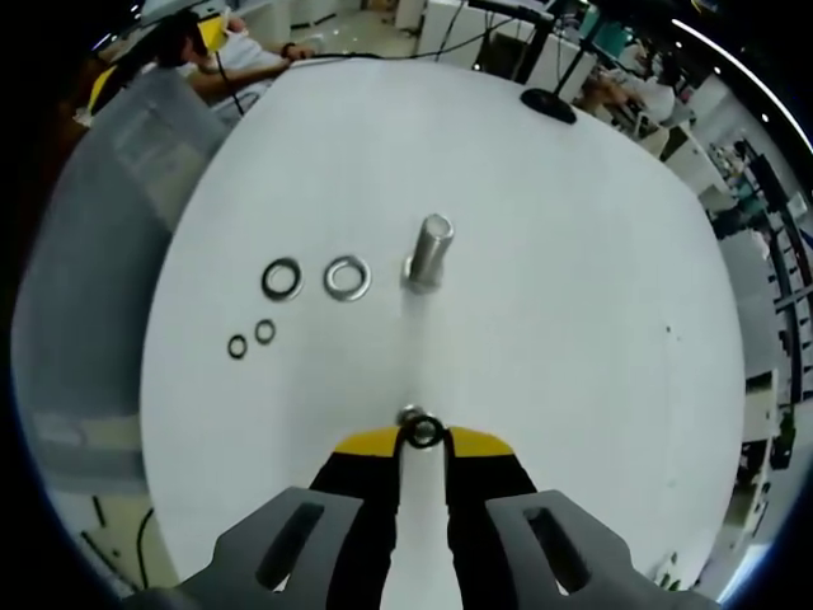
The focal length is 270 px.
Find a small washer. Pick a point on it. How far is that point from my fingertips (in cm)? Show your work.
Where the fingertips would meet: at (422, 435), depth ≈ 12.5 cm
Small washer: at (351, 261), depth ≈ 20.0 cm
Forward = object depth − fingertip depth = 20.0 − 12.5 = 7.5 cm
Right of the fingertips ≈ -5.2 cm
Down from the fingertips ≈ -10.0 cm
Distance = √(forward² + right² + down²) = √(7.5² + (-5.2)² + (-10.0)²) = 13.5 cm
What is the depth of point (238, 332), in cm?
17.3
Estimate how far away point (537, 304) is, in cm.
21.2
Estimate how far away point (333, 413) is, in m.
0.168
